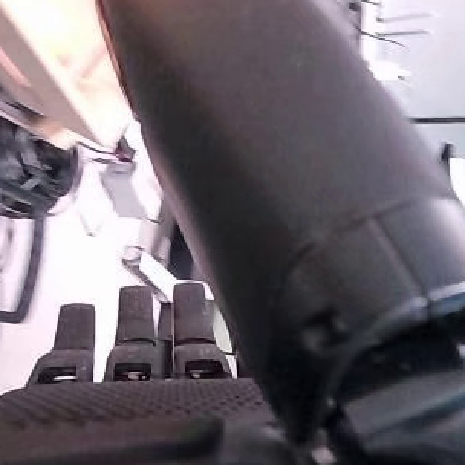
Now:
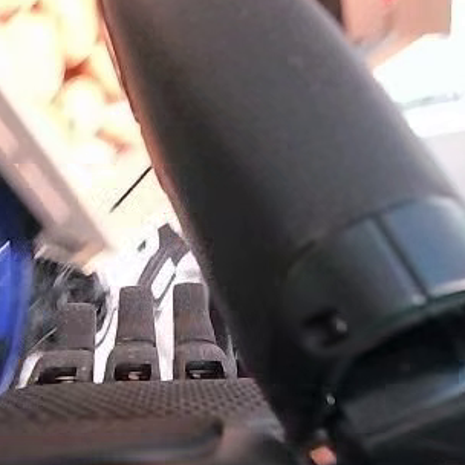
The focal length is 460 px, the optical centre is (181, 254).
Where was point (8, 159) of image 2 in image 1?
out of view
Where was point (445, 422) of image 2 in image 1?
on the gripper
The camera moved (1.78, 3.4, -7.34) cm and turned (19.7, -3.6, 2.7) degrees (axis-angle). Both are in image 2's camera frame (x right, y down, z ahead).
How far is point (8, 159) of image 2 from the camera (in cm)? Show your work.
In image 1: out of view, so can't triangulate
Estimated depth: about 36.1 cm
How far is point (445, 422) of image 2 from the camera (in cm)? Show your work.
In image 1: it moves with the camera, so can't triangulate
Estimated depth: about 5.7 cm
